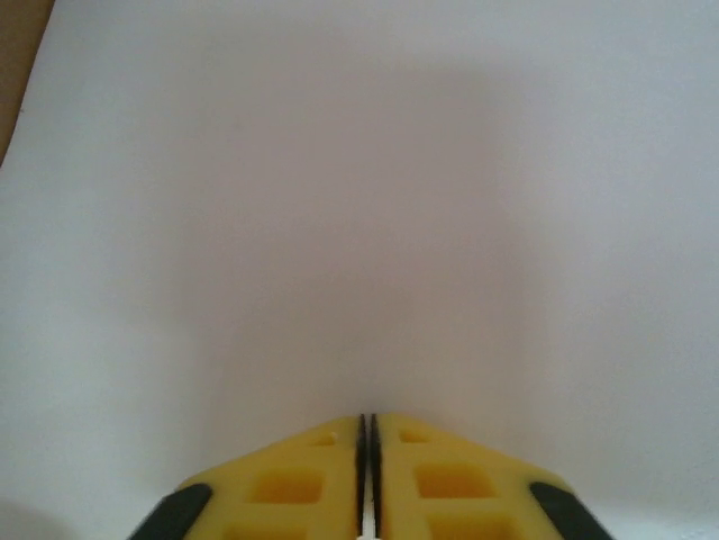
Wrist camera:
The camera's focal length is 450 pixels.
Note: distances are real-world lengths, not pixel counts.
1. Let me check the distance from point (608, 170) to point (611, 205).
I'd say 0.7 cm.
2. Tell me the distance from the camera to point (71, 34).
Estimated at 10.0 cm.
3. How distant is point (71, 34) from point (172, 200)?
Around 4.6 cm, point to point.
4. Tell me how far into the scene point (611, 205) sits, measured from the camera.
About 8.8 cm.
